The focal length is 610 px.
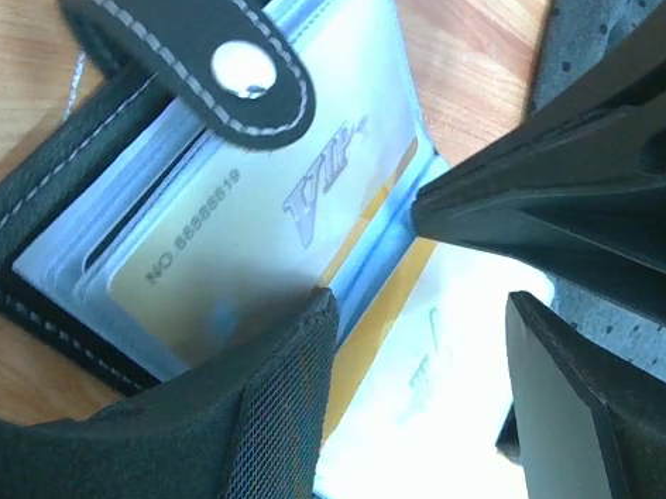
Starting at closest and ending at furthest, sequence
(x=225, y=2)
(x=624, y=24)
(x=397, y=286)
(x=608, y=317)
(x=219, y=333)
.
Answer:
(x=225, y=2) → (x=219, y=333) → (x=397, y=286) → (x=624, y=24) → (x=608, y=317)

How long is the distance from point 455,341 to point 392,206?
0.146ft

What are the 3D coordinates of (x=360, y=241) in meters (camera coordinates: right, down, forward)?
(0.007, -0.002, 0.154)

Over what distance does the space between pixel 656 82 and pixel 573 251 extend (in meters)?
0.053

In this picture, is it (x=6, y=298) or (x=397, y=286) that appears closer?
(x=6, y=298)

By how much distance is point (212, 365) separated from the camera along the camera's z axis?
102mm

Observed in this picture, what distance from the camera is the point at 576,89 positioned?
0.123 meters

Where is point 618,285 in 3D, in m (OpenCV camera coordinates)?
(0.071, 0.009, 0.143)

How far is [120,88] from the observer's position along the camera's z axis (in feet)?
0.361

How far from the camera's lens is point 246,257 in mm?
125

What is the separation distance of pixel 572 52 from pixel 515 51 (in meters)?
0.028

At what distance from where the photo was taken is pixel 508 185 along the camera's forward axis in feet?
0.426

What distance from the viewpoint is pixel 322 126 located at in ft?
0.436

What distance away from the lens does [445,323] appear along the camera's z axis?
170mm

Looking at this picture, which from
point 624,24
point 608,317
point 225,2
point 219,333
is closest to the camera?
point 225,2

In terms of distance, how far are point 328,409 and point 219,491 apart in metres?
0.075

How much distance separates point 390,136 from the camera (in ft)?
0.504

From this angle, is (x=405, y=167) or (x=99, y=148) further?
(x=405, y=167)

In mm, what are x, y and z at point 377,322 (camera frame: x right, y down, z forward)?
(12, 18, 156)

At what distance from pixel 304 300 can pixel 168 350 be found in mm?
35

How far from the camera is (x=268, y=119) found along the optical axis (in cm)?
9.6

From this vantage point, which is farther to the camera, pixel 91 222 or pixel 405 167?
pixel 405 167

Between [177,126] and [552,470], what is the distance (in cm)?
8.6
